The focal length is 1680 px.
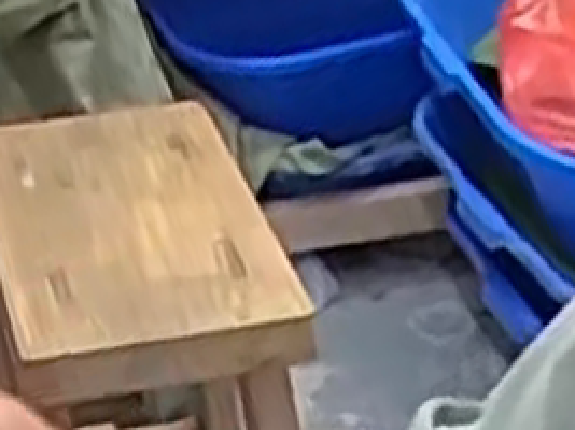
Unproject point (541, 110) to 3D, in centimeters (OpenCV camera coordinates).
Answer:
(21.7, -8.9, 144.6)

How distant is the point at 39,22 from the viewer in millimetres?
1362

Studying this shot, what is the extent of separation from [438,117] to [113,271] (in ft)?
1.760

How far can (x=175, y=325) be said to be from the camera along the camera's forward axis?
1072 millimetres

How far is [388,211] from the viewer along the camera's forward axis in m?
1.814

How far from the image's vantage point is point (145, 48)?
1.530m

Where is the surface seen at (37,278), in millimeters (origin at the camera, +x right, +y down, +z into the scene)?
(-161, 41, 1080)

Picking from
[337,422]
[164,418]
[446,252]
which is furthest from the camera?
[446,252]

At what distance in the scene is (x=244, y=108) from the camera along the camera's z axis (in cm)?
177.2

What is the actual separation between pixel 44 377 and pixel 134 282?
85 millimetres

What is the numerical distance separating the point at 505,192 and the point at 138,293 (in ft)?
1.902

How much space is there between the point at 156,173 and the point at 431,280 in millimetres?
700

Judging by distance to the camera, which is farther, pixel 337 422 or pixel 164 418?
pixel 337 422

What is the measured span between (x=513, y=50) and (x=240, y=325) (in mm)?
504

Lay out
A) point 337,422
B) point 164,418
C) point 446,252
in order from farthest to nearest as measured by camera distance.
point 446,252, point 337,422, point 164,418

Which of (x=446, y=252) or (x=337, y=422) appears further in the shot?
(x=446, y=252)

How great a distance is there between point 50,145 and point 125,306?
23.0cm

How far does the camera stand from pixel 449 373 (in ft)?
5.960

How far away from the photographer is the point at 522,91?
57.40 inches

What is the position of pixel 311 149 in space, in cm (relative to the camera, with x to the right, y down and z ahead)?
(2.5, -7.0, 179.1)

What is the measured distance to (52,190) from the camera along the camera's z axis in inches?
47.01

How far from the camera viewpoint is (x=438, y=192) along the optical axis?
184.4 cm
